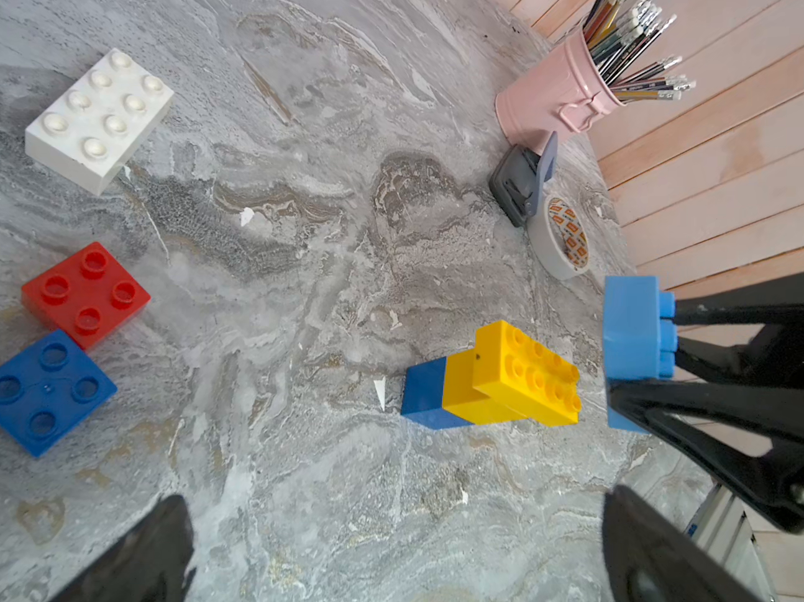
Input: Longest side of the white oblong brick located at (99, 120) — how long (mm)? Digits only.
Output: 65
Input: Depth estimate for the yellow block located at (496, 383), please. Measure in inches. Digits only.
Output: 8.0
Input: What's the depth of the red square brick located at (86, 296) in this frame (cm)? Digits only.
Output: 17.1
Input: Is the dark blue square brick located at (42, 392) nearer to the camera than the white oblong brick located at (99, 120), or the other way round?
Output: dark blue square brick
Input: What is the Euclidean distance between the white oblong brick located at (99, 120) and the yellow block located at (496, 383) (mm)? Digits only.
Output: 219
